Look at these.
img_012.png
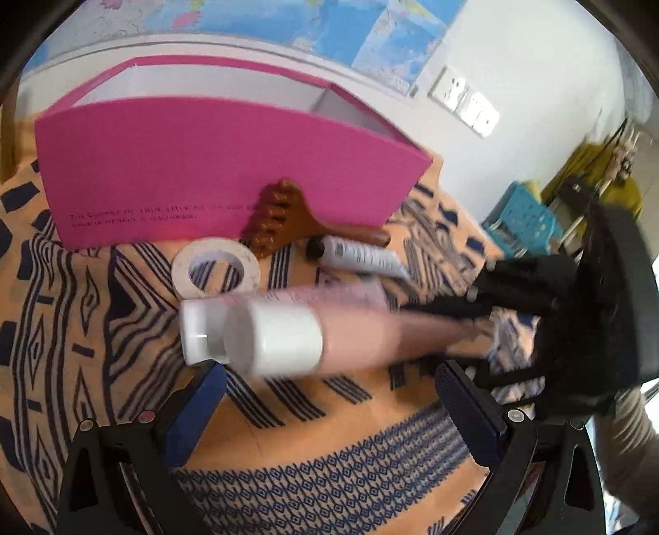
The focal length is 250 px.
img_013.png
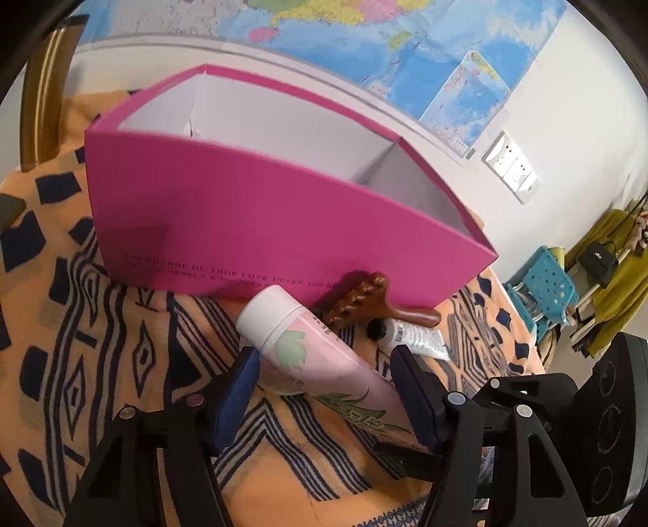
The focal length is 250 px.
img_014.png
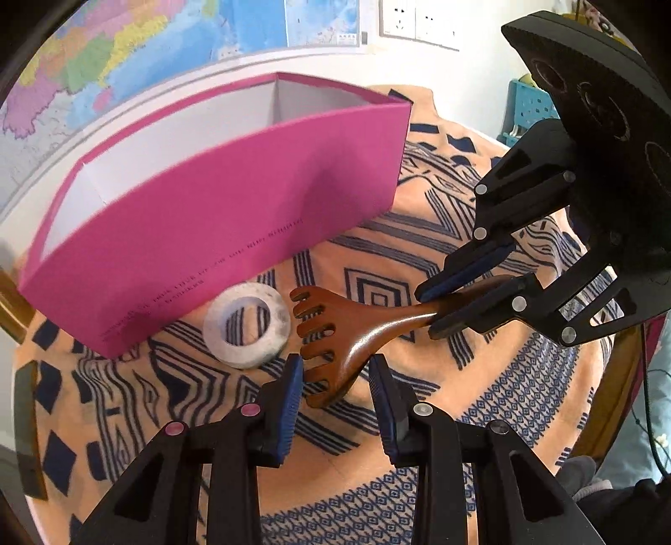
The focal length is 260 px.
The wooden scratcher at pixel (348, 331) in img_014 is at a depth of 12.1 centimeters.
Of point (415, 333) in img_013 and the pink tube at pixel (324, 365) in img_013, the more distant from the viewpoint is point (415, 333) in img_013.
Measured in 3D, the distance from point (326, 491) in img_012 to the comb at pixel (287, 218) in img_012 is 17.2 centimeters.
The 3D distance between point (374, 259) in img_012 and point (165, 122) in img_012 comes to 18.4 centimeters.
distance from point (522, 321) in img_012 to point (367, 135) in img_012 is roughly 34.6 centimeters
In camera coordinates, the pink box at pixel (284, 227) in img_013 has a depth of 11.8 centimeters.
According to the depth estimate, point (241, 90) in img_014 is 24.2 centimeters from the camera.
